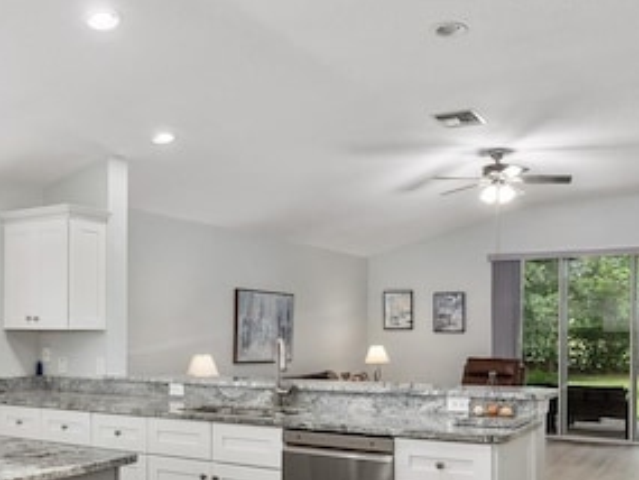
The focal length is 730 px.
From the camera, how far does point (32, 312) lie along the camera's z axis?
5028mm

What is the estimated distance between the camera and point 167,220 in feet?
22.3

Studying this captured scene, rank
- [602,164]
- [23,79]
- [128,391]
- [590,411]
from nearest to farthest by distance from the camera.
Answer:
[23,79], [128,391], [602,164], [590,411]

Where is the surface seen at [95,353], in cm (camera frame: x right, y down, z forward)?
(-156, 80, 511)

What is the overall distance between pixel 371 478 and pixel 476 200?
5568 millimetres

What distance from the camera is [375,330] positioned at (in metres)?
10.0

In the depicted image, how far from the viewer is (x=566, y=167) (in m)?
6.77

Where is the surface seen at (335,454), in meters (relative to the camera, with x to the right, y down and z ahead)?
(0.07, 1.00, 3.30)

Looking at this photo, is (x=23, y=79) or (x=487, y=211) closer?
(x=23, y=79)

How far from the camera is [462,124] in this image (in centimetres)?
516

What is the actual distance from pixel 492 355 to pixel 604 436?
5.39 feet

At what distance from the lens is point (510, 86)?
4453 millimetres

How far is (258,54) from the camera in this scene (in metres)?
4.01

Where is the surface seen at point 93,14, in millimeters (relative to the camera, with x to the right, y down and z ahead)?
(-1002, -984, 3441)

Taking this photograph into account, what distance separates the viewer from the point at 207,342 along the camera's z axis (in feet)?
23.6

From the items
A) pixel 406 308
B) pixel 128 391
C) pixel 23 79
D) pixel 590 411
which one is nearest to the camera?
pixel 23 79

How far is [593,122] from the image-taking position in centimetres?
531

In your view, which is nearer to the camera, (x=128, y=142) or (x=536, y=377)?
(x=128, y=142)

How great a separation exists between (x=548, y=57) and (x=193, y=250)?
4056mm

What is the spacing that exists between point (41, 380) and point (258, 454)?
8.07 feet

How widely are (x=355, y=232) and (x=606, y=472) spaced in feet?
12.7

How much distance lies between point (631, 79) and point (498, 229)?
15.8ft

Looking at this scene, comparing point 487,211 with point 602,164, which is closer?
point 602,164
